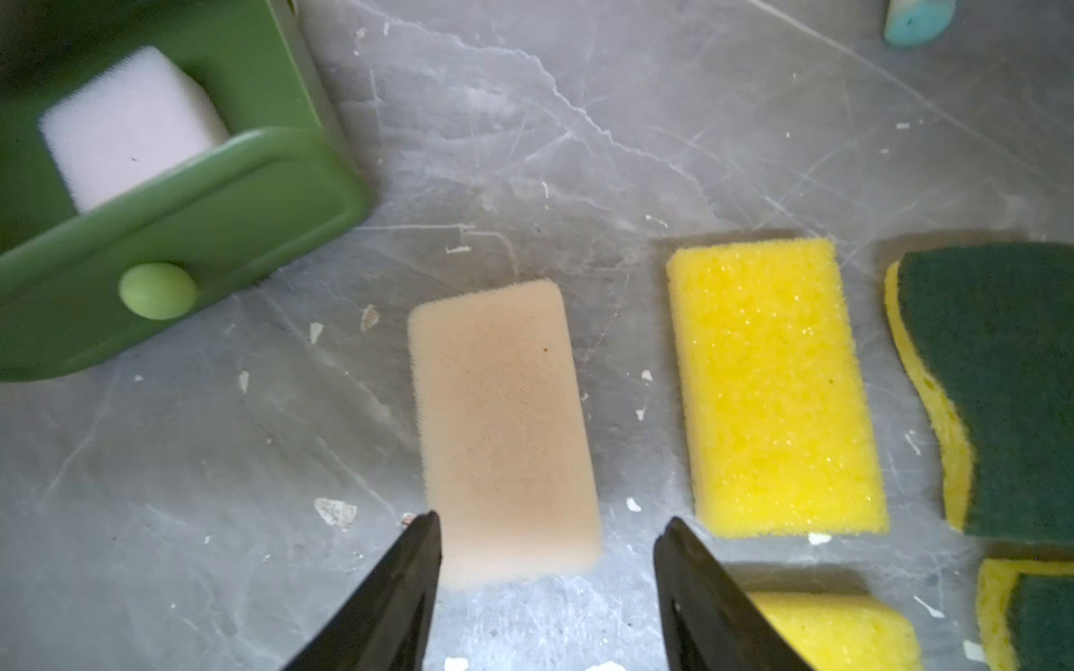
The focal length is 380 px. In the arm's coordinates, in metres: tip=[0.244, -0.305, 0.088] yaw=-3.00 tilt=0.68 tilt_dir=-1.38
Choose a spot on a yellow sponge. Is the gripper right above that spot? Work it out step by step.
Yellow sponge: at (774, 383)
Spot straight below the gripper: (546, 490)
Offset right in the image ≈ 0.098 m
Offset up in the image ≈ 0.040 m
Image right, in the arm's axes = (cos(yaw), sin(yaw)) = (cos(-3.00), sin(-3.00)) = (-0.990, -0.141)
Image up, in the arm's axes = (-sin(yaw), cos(yaw)) = (0.141, -0.990)
Move = offset right × image right + offset up × image up = 0.098 × (-0.990, -0.141) + 0.040 × (0.141, -0.990) = (-0.091, -0.053) m
Target = tip + move = (0.244, -0.305) + (-0.091, -0.053) = (0.153, -0.358) m
Length of the move = √((-0.091)² + (-0.053)²) = 0.105 m
Lined up (within 0.02 m)? 0.105 ≥ 0.02, so no
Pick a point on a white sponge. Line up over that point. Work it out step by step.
White sponge: at (127, 124)
Spot straight below the gripper: (546, 490)
Offset right in the image ≈ -0.208 m
Offset up in the image ≈ 0.162 m
Image right, in the arm's axes = (cos(yaw), sin(yaw)) = (cos(-3.00), sin(-3.00)) = (-0.990, -0.141)
Image up, in the arm's axes = (-sin(yaw), cos(yaw)) = (0.141, -0.990)
Move = offset right × image right + offset up × image up = -0.208 × (-0.990, -0.141) + 0.162 × (0.141, -0.990) = (0.229, -0.131) m
Target = tip + move = (0.244, -0.305) + (0.229, -0.131) = (0.473, -0.436) m
Length of the move = √(0.229² + (-0.131)²) = 0.264 m
Lined up already (within 0.02 m)? 0.264 ≥ 0.02, so no
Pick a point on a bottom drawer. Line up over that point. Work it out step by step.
Bottom drawer: at (192, 231)
Spot straight below the gripper: (546, 490)
Offset right in the image ≈ -0.150 m
Offset up in the image ≈ 0.100 m
Image right, in the arm's axes = (cos(yaw), sin(yaw)) = (cos(-3.00), sin(-3.00)) = (-0.990, -0.141)
Image up, in the arm's axes = (-sin(yaw), cos(yaw)) = (0.141, -0.990)
Move = offset right × image right + offset up × image up = -0.150 × (-0.990, -0.141) + 0.100 × (0.141, -0.990) = (0.163, -0.078) m
Target = tip + move = (0.244, -0.305) + (0.163, -0.078) = (0.407, -0.383) m
Length of the move = √(0.163² + (-0.078)²) = 0.181 m
Lined up already (within 0.02 m)? 0.181 ≥ 0.02, so no
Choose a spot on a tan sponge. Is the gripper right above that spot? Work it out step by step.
Tan sponge: at (502, 430)
Spot straight below the gripper: (546, 490)
Offset right in the image ≈ -0.018 m
Offset up in the image ≈ 0.022 m
Image right, in the arm's axes = (cos(yaw), sin(yaw)) = (cos(-3.00), sin(-3.00)) = (-0.990, -0.141)
Image up, in the arm's axes = (-sin(yaw), cos(yaw)) = (0.141, -0.990)
Move = offset right × image right + offset up × image up = -0.018 × (-0.990, -0.141) + 0.022 × (0.141, -0.990) = (0.021, -0.019) m
Target = tip + move = (0.244, -0.305) + (0.021, -0.019) = (0.265, -0.324) m
Length of the move = √(0.021² + (-0.019)²) = 0.028 m
Lined up (within 0.02 m)? 0.028 ≥ 0.02, so no
